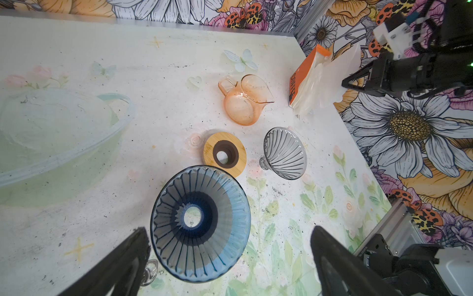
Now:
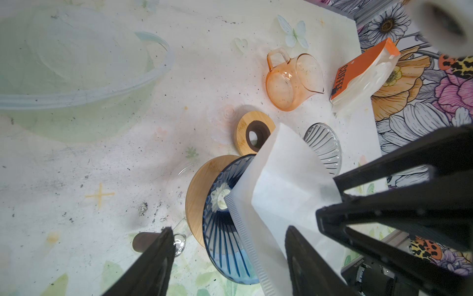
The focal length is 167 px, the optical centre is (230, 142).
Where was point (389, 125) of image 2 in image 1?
[352, 112]
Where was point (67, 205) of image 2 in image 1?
[47, 267]
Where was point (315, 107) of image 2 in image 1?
[277, 115]
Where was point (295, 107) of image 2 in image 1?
[256, 119]
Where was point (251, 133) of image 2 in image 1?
[220, 153]
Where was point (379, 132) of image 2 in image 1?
[346, 121]
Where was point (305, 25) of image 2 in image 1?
[251, 51]
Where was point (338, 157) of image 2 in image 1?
[302, 153]
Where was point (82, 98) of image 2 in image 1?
[54, 162]
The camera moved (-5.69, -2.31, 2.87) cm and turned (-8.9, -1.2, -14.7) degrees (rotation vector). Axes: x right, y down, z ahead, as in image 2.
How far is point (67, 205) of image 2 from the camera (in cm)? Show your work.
Same point in image 1: (47, 267)
Lens distortion: small, but non-square pixels can throw off triangulation
Depth ~ 21.9 cm
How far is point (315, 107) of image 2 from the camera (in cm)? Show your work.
Same point in image 1: (277, 115)
Lens distortion: small
Without the rotation = (277, 115) rotated by (8.9, 1.2, 14.7) degrees = (291, 102)
Disparity in x = 291 - 315 = -24 px
Pixels from centre = 291 - 230 = 61 px
Depth = (focal length * move right - pixels from centre * move ahead) / disparity = (167 * (-5.69) - 61 * 2.87) / (-24) = (-950.23 - 175.07) / (-24) = -1125.3 / (-24) = 46.9 cm
